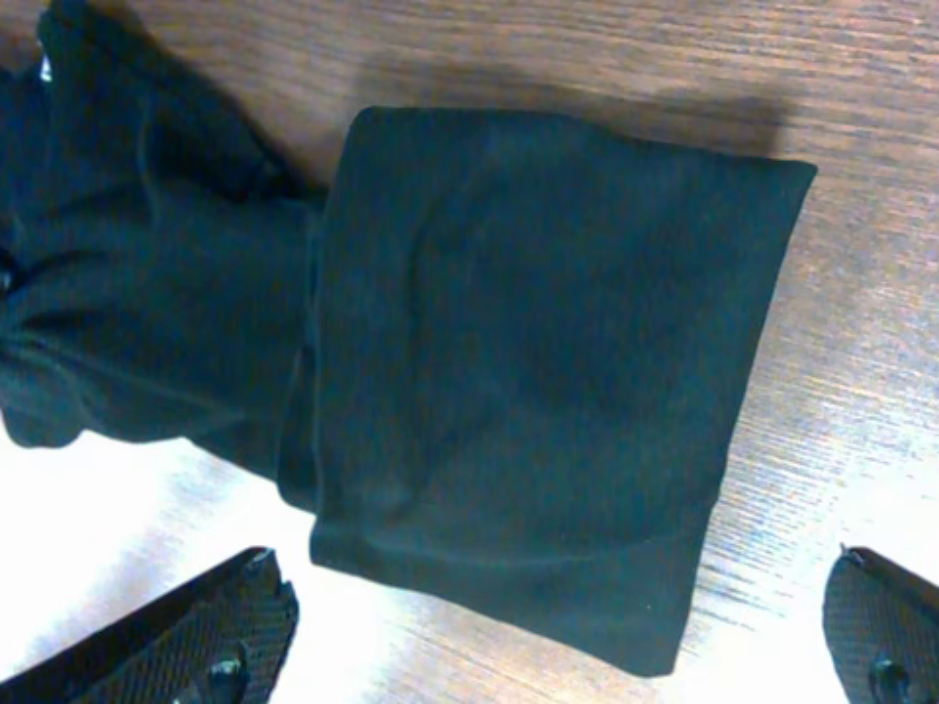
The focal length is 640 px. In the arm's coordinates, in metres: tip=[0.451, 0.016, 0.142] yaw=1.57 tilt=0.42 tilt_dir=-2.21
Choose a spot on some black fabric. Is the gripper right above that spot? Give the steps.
Black fabric: pixel (468, 331)
Spot straight below the gripper: (680, 395)
Gap right in the picture ≈ -0.076 m
Gap up in the picture ≈ 0.016 m
Picture right, in the arm's axes = (cos(yaw), sin(yaw)) = (cos(1.57), sin(1.57)) = (0.001, 1.000)
Picture up, in the arm's axes = (-sin(yaw), cos(yaw)) = (-1.000, 0.001)
Move = gap right × picture right + gap up × picture up = -0.076 × (0.001, 1.000) + 0.016 × (-1.000, 0.001) = (-0.016, -0.076) m
Goal = tip + move = (0.451, 0.016) + (-0.016, -0.076) = (0.435, -0.060) m
Length of the move = √((-0.016)² + (-0.076)²) = 0.078 m
Lined up (within 0.02 m)? 0.078 ≥ 0.02, so no
